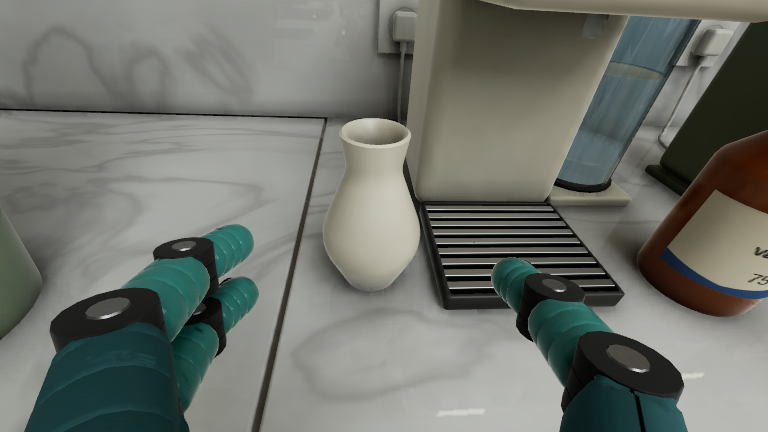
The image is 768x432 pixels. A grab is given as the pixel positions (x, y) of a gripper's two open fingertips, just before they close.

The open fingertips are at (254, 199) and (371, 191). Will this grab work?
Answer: No

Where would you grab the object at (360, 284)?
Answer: [[323, 177], [423, 181]]

